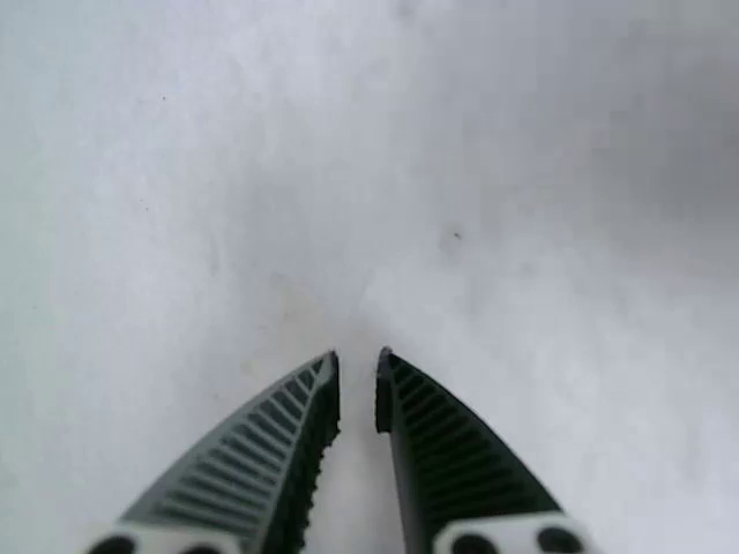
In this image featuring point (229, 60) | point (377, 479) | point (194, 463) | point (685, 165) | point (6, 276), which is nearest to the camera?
point (194, 463)

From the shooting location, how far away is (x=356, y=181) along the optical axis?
149mm

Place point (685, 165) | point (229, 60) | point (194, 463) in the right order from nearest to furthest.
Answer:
point (194, 463) → point (685, 165) → point (229, 60)

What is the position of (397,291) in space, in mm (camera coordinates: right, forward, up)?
(8, 141, -3)

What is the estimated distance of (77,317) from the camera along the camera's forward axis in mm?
198

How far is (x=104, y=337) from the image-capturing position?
0.191m

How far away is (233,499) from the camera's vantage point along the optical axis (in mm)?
84

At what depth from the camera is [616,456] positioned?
0.115 metres

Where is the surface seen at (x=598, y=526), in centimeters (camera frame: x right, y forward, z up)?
(5.0, 11.5, -5.4)

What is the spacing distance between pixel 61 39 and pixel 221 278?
13.4 centimetres

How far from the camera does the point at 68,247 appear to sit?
0.203 metres

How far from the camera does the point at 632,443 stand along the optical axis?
0.113 metres

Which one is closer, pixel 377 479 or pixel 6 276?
pixel 377 479

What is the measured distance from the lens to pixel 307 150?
0.157 meters

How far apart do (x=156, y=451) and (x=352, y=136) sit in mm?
122

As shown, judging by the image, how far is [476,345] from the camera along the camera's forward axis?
0.130 m

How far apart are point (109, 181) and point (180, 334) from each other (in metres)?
0.068

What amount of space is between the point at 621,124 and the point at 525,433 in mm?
75

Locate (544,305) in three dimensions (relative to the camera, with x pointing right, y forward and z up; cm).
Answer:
(4.1, 12.4, -0.6)

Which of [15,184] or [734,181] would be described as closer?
[734,181]

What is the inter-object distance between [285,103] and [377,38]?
3.4 centimetres

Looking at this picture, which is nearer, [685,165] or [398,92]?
[685,165]

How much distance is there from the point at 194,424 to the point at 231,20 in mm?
133
